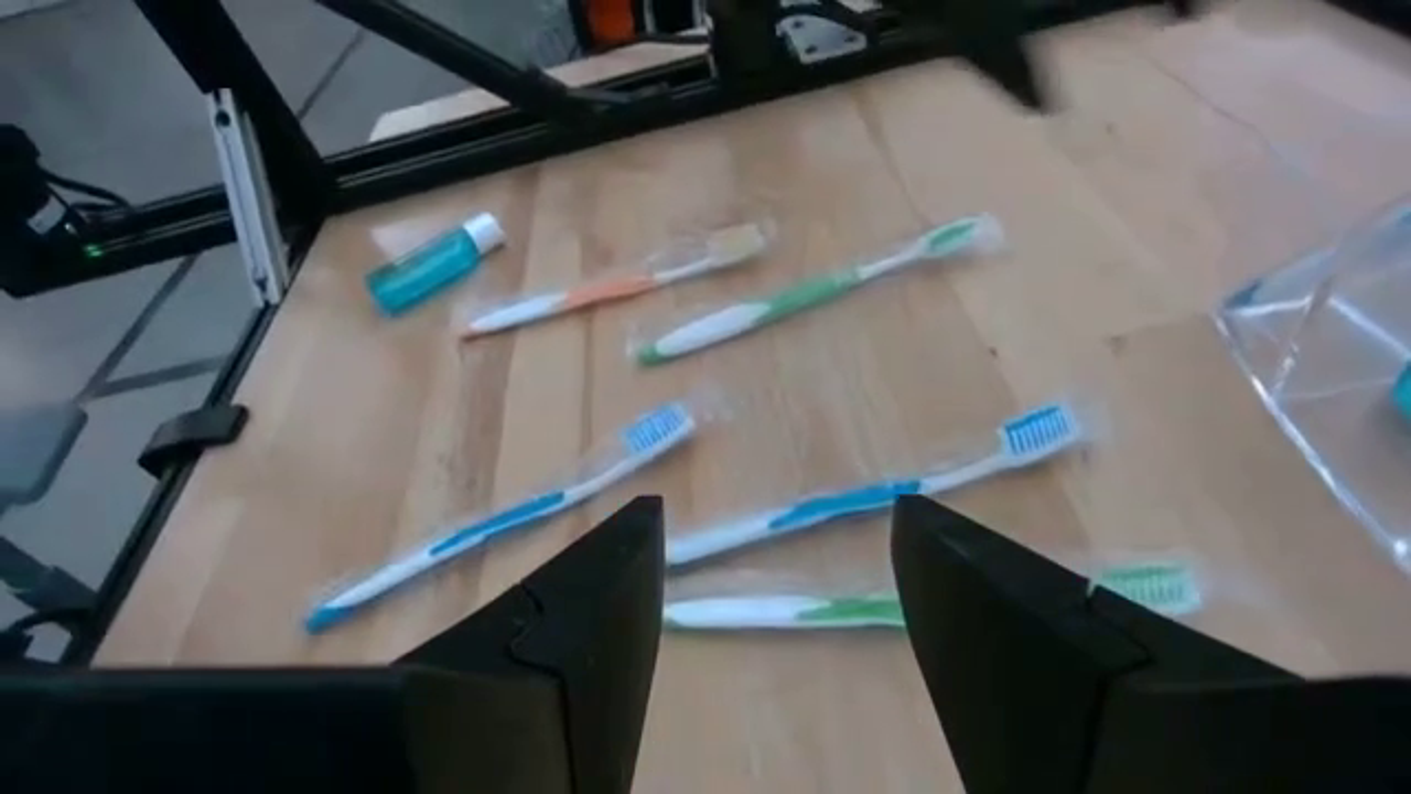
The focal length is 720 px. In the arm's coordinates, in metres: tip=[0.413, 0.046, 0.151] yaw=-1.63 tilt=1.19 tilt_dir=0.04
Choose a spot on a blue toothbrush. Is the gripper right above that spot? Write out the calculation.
Blue toothbrush: pixel (1041, 431)
Where the gripper would land: below the image
Error right in the image ~ 0.085 m
Error up in the image ~ 0.122 m
Image right, in the arm's axes = (cos(yaw), sin(yaw)) = (cos(-1.63), sin(-1.63)) = (-0.059, -0.998)
Image up, in the arm's axes = (-sin(yaw), cos(yaw)) = (0.998, -0.059)
Move = error right * image right + error up * image up = 0.085 * (-0.059, -0.998) + 0.122 * (0.998, -0.059) = (0.117, -0.092) m
New position = tip + move = (0.413, 0.046) + (0.117, -0.092) = (0.530, -0.046) m
Distance to move = sqrt(0.117**2 + (-0.092)**2) = 0.149 m
Lined up (within 0.02 m)? 0.149 >= 0.02, so no
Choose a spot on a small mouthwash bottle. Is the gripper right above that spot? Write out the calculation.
Small mouthwash bottle: pixel (408, 279)
Where the gripper would land: below the image
Error right in the image ~ -0.233 m
Error up in the image ~ 0.309 m
Image right, in the arm's axes = (cos(yaw), sin(yaw)) = (cos(-1.63), sin(-1.63)) = (-0.059, -0.998)
Image up, in the arm's axes = (-sin(yaw), cos(yaw)) = (0.998, -0.059)
Move = error right * image right + error up * image up = -0.233 * (-0.059, -0.998) + 0.309 * (0.998, -0.059) = (0.322, 0.214) m
New position = tip + move = (0.413, 0.046) + (0.322, 0.214) = (0.735, 0.260) m
Distance to move = sqrt(0.322**2 + 0.214**2) = 0.387 m
Lined up (within 0.02 m)? 0.387 >= 0.02, so no
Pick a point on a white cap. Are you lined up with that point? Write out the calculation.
White cap: pixel (481, 228)
Where the gripper would land: below the image
Error right in the image ~ -0.191 m
Error up in the image ~ 0.348 m
Image right, in the arm's axes = (cos(yaw), sin(yaw)) = (cos(-1.63), sin(-1.63)) = (-0.059, -0.998)
Image up, in the arm's axes = (-sin(yaw), cos(yaw)) = (0.998, -0.059)
Move = error right * image right + error up * image up = -0.191 * (-0.059, -0.998) + 0.348 * (0.998, -0.059) = (0.359, 0.170) m
New position = tip + move = (0.413, 0.046) + (0.359, 0.170) = (0.772, 0.216) m
Distance to move = sqrt(0.359**2 + 0.170**2) = 0.397 m
Lined up (within 0.02 m)? 0.397 >= 0.02, so no
